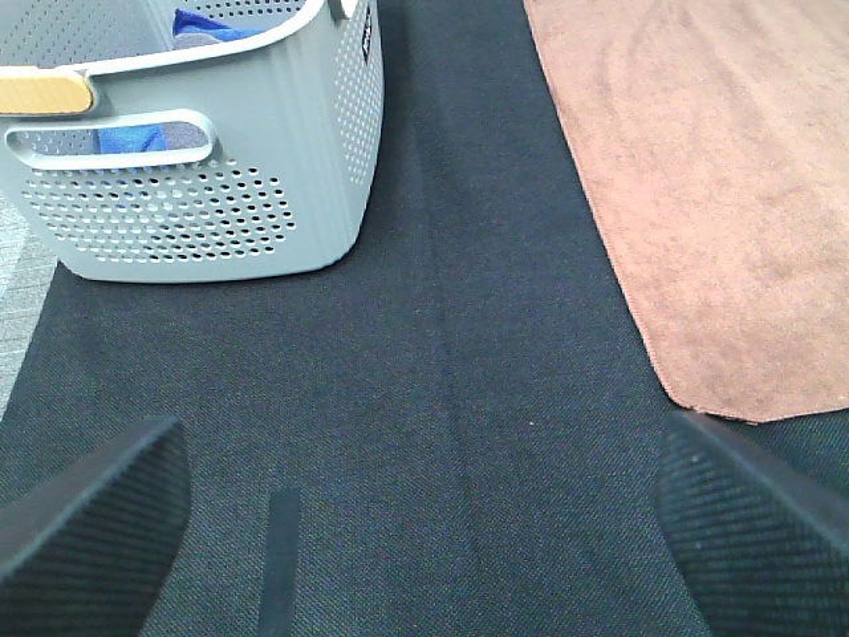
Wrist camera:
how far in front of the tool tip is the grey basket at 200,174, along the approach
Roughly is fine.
30 centimeters.

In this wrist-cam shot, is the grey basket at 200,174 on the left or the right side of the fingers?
Left.

